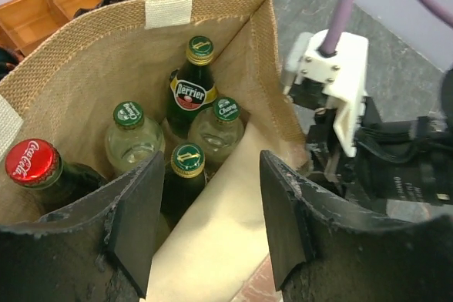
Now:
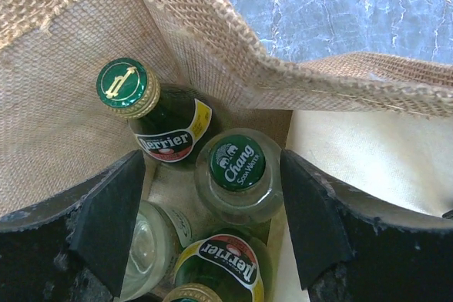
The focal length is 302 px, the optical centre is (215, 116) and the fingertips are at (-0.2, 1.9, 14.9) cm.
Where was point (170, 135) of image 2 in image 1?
[197, 88]
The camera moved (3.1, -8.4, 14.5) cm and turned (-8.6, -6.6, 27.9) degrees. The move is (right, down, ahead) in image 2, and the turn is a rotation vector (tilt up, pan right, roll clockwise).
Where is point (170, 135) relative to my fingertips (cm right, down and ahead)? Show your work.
Match in image 1: (197, 88)
Lens distortion: small
Corrected for the turn = (197, 88) rotated by (8.6, 6.6, -27.9) degrees = (208, 47)
Shift in y = 47 - 135 = -88 px
Pixels from centre = 47 - 116 = -69 px
Depth = (focal length · move down - pixels from centre · move ahead) / shift = (302 · (-8.4) - (-69) · 14.5) / (-88) = (-2536.8 - (-1000.5)) / (-88) = -1536.3 / (-88) = 17.5 cm
Right of the camera = (x - centre x) · depth / focal length = (170 - 215) · 17.5 / 302 = -2.6 cm
Down from the camera = (y - centre y) · depth / focal length = (135 - 116) · 17.5 / 302 = 1.1 cm
From the fingertips = (right, down, depth) - fingertips = (-2.6, 1.1, 17.5) - (-0.2, 1.9, 14.9) = (-2.4, -0.8, 2.6) cm
Between the fingers? no
